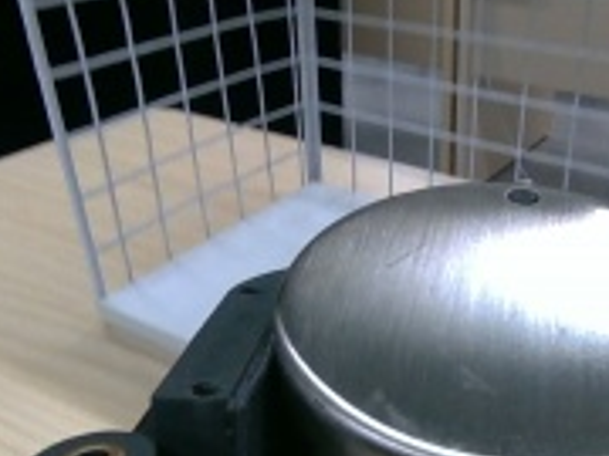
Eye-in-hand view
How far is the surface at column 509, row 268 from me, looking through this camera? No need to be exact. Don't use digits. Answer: Three inches
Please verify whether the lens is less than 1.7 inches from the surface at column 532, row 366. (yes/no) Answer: No
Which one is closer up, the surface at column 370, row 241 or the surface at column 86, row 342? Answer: The surface at column 370, row 241
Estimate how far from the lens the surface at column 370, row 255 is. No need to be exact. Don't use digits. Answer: Three inches
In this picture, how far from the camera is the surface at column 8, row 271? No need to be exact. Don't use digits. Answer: Sixteen inches
